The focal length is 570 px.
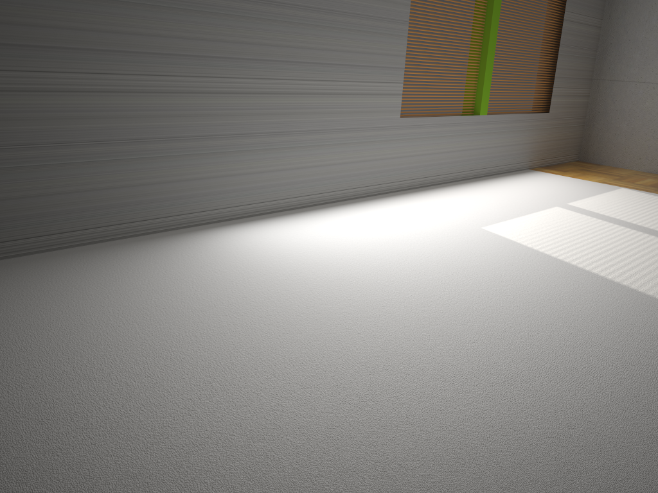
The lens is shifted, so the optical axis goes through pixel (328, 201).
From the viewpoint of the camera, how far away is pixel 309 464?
63.1 inches

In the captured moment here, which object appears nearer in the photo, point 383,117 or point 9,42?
point 9,42

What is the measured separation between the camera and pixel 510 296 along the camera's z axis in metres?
2.90

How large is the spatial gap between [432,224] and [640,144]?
4449 mm

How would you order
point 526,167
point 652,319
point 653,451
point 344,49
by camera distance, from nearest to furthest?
point 653,451 → point 652,319 → point 344,49 → point 526,167

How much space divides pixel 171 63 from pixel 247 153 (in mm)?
802

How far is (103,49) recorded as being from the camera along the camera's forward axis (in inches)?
121

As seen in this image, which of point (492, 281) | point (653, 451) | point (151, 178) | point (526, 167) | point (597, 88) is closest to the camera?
point (653, 451)

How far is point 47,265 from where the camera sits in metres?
2.91

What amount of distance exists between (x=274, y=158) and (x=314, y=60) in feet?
2.53

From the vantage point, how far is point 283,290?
9.15ft

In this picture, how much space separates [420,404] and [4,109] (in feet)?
7.86

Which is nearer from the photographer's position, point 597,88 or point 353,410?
point 353,410

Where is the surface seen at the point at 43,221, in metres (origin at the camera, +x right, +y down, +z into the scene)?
(-1.53, 0.11, 3.05)

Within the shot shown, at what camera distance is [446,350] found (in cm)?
230

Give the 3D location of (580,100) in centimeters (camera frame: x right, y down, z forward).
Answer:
(325, -130, 733)

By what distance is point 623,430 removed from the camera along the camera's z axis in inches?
72.9

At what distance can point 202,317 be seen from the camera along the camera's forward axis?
2.45 metres

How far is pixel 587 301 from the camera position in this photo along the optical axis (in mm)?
2898

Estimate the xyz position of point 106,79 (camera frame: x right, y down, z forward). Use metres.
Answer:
(-1.22, -0.67, 3.12)

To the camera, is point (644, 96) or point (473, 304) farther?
point (644, 96)

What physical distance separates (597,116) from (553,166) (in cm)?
105

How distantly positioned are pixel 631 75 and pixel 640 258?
14.2 ft
